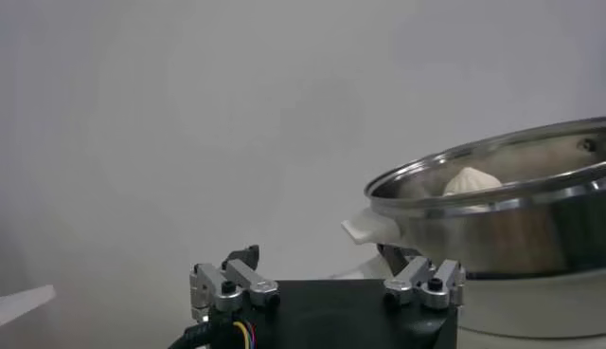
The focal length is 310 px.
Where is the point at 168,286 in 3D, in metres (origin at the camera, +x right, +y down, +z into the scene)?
(-0.305, 0.242, 0.685)

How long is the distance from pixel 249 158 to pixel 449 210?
480 millimetres

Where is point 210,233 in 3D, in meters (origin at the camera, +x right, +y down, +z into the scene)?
(-0.207, 0.122, 0.677)

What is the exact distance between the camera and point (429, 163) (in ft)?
1.574

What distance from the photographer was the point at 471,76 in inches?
26.11

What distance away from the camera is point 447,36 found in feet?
2.145

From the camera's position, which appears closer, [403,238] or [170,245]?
[403,238]

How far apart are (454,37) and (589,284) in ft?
1.906

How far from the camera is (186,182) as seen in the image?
664 millimetres

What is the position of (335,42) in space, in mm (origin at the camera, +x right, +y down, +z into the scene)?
(62, -281, 647)

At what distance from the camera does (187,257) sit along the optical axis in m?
0.681

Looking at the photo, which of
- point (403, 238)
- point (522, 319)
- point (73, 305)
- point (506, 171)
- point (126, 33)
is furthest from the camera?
point (73, 305)

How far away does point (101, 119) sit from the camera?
645 mm

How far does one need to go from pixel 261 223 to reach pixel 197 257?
6.34 inches

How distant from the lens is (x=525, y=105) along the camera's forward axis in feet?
2.192

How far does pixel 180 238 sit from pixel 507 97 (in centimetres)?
77.3

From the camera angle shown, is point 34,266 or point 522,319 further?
point 34,266

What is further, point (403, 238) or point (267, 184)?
point (267, 184)

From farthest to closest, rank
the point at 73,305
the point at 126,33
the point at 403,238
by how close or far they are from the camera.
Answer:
the point at 73,305
the point at 126,33
the point at 403,238

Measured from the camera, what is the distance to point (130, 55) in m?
0.634

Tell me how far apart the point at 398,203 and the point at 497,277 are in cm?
9.7

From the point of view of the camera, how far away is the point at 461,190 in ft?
1.328

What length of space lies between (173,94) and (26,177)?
35.9cm
